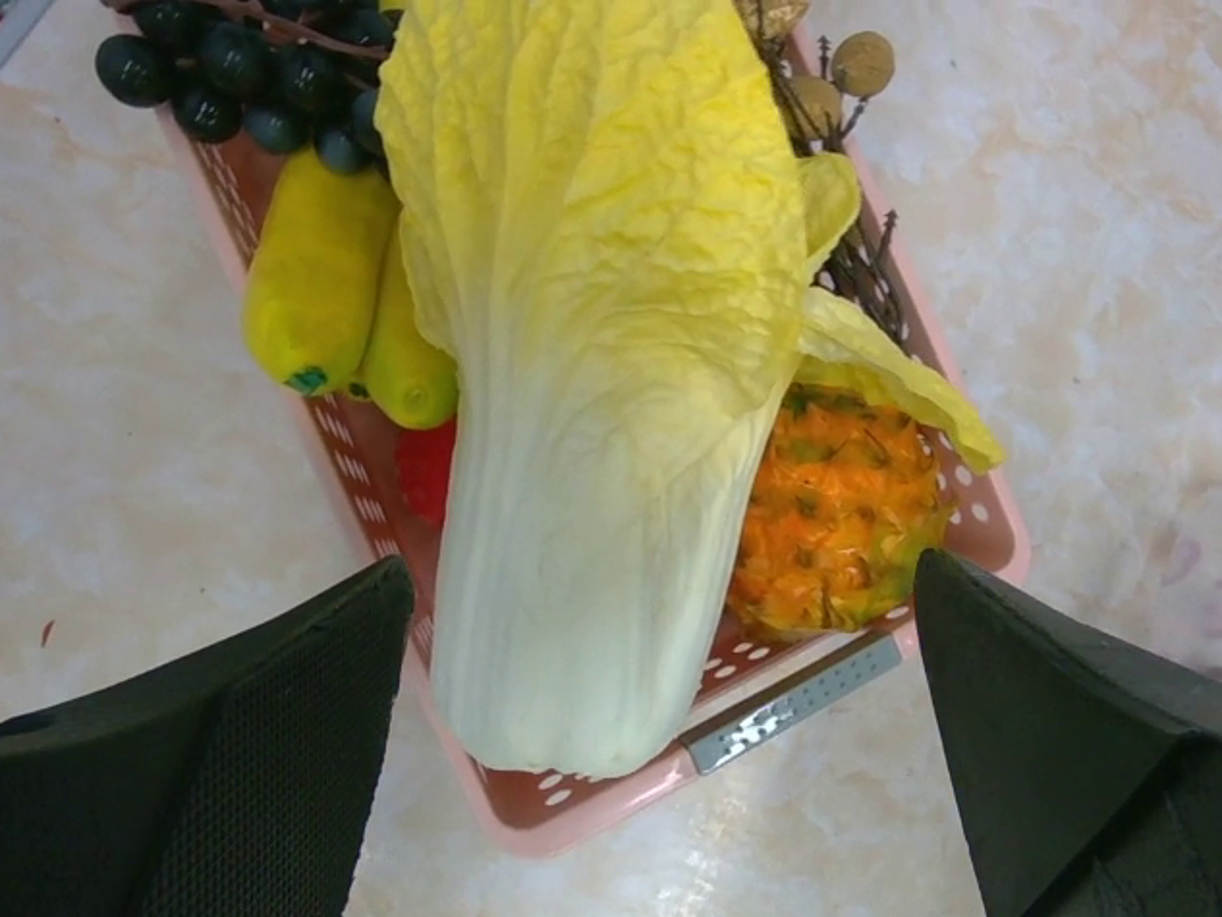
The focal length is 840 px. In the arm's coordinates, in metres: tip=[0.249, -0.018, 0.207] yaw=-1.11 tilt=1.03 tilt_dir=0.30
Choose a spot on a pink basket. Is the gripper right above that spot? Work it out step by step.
Pink basket: pixel (771, 686)
Where the gripper would land: (615, 574)
Error right in the picture ≈ 0.069 m
Error up in the picture ≈ -0.035 m
Picture right, in the arm's axes = (cos(yaw), sin(yaw)) = (cos(-1.11), sin(-1.11)) = (0.445, -0.896)
Picture up, in the arm's axes = (-sin(yaw), cos(yaw)) = (0.896, 0.445)
Move = error right × picture right + error up × picture up = 0.069 × (0.445, -0.896) + (-0.035) × (0.896, 0.445) = (-0.001, -0.077) m
Target = tip + move = (0.249, -0.018) + (-0.001, -0.077) = (0.248, -0.095) m
Length of the move = √((-0.001)² + (-0.077)²) = 0.077 m
Lined up (within 0.02 m)? 0.077 ≥ 0.02, so no
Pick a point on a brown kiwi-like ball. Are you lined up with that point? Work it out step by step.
Brown kiwi-like ball: pixel (861, 62)
Where the gripper would land: (615, 574)
Error right in the picture ≈ 0.094 m
Error up in the picture ≈ 0.176 m
Picture right, in the arm's axes = (cos(yaw), sin(yaw)) = (cos(-1.11), sin(-1.11)) = (0.445, -0.896)
Picture up, in the arm's axes = (-sin(yaw), cos(yaw)) = (0.896, 0.445)
Move = error right × picture right + error up × picture up = 0.094 × (0.445, -0.896) + 0.176 × (0.896, 0.445) = (0.200, -0.006) m
Target = tip + move = (0.249, -0.018) + (0.200, -0.006) = (0.449, -0.024) m
Length of the move = √(0.200² + (-0.006)²) = 0.200 m
Lined up (within 0.02 m)? 0.200 ≥ 0.02, so no
